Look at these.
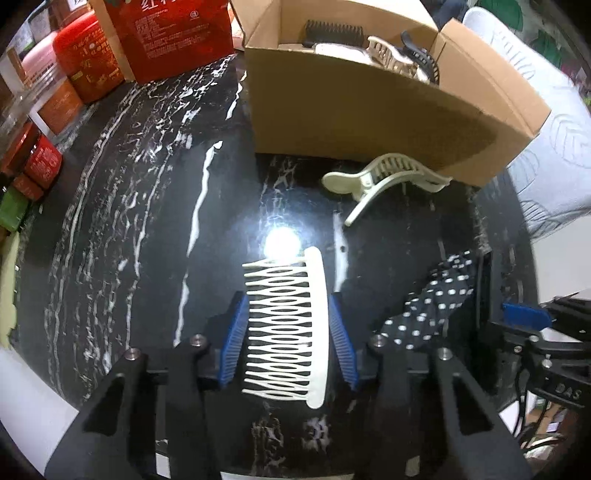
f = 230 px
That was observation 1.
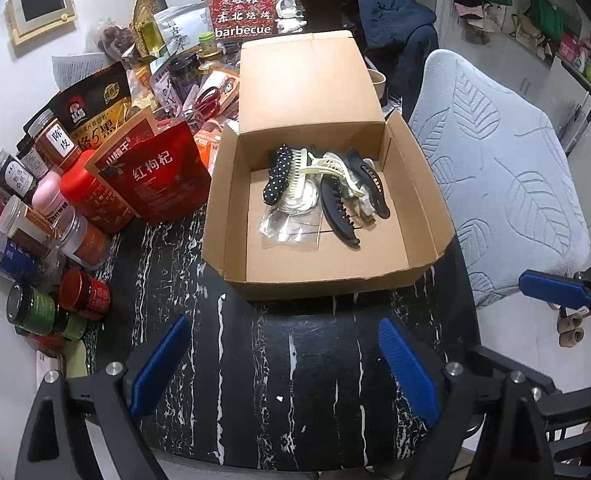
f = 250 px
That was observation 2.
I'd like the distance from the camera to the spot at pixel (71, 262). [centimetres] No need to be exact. 34
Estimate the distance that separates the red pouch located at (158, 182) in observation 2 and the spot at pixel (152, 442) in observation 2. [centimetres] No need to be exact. 41
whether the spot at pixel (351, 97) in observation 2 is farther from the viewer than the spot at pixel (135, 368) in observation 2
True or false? True
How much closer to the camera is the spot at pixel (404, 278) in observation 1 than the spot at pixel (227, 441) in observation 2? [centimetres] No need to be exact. 10
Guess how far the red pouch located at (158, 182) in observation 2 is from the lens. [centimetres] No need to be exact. 34
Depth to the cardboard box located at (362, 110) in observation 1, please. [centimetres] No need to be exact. 13
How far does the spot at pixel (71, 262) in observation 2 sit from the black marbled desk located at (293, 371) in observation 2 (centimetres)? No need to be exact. 44
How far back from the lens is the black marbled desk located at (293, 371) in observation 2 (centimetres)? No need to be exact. 29
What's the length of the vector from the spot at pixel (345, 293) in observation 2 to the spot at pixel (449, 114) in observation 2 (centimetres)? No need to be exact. 37
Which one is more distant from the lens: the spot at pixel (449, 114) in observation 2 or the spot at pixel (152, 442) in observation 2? spot at pixel (449, 114) in observation 2
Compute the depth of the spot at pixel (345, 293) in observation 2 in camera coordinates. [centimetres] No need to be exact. 33
